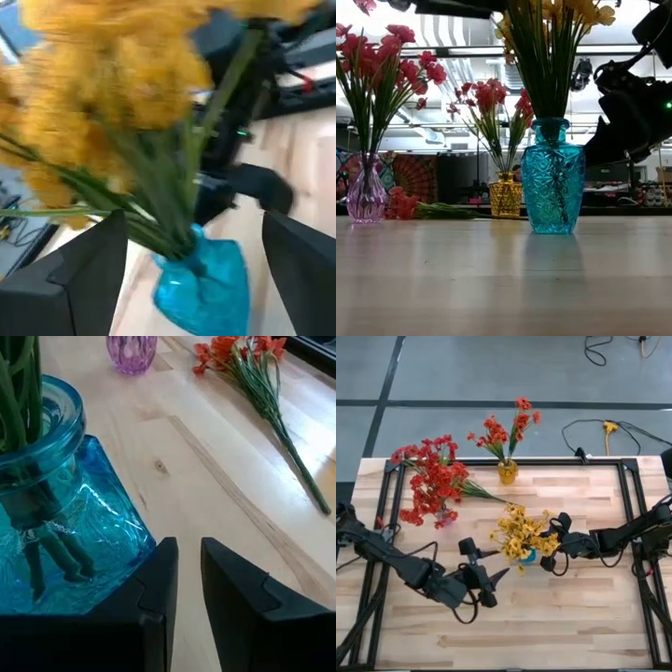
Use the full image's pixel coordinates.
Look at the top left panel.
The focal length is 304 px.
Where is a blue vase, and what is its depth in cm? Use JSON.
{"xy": [204, 279], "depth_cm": 23.8}
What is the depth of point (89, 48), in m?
0.102
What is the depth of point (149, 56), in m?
0.103
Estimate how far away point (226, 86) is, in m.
0.251
